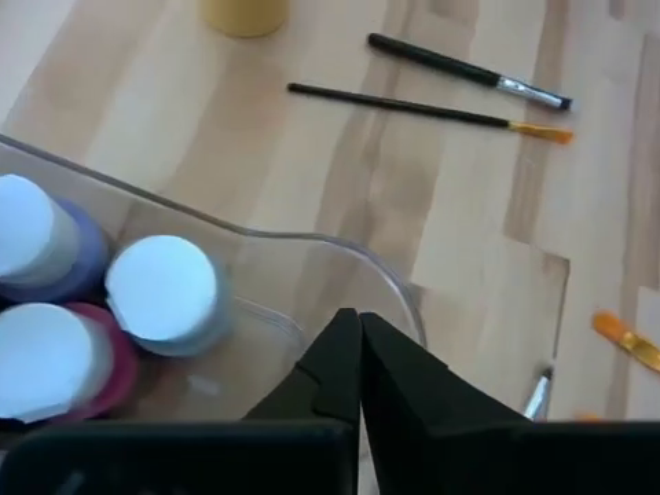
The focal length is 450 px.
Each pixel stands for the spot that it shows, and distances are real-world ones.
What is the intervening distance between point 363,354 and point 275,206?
0.139 metres

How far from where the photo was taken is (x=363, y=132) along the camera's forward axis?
0.766 ft

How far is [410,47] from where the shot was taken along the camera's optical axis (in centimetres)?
24.6

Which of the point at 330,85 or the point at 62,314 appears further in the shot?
the point at 330,85

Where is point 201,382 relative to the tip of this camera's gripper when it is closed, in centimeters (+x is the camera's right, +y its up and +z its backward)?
(-6.3, -3.9, -8.3)

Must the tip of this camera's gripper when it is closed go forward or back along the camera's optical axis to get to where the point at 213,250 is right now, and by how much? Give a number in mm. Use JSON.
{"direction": "forward", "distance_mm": 95}

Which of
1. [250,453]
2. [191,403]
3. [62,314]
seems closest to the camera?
[250,453]

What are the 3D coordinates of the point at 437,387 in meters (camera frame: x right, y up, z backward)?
(0.016, -0.021, -0.068)

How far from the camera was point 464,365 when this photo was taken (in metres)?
0.221

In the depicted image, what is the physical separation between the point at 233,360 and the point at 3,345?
0.114 meters

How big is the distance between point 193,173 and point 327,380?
16.3cm

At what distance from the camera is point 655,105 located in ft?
0.906

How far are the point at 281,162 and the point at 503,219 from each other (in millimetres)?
122

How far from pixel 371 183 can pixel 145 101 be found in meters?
0.117

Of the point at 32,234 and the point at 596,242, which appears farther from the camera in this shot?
the point at 596,242

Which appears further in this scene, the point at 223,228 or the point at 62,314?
the point at 223,228

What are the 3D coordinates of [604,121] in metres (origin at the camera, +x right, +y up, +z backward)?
(0.162, 0.074, -0.267)

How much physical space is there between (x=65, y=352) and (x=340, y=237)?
14.3 centimetres

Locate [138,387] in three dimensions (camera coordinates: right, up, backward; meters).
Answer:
(-0.082, -0.060, -0.187)

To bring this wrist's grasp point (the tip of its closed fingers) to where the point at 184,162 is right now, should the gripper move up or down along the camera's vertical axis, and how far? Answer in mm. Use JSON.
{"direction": "up", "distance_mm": 60}

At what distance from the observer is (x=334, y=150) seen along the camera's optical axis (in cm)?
22.8

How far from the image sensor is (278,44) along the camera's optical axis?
0.232 meters

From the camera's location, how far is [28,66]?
0.663ft

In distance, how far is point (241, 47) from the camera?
0.746 feet

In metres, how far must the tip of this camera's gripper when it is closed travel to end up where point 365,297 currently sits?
0.107

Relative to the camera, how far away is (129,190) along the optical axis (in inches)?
7.93

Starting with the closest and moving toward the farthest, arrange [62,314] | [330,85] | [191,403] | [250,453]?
[250,453] → [62,314] → [191,403] → [330,85]
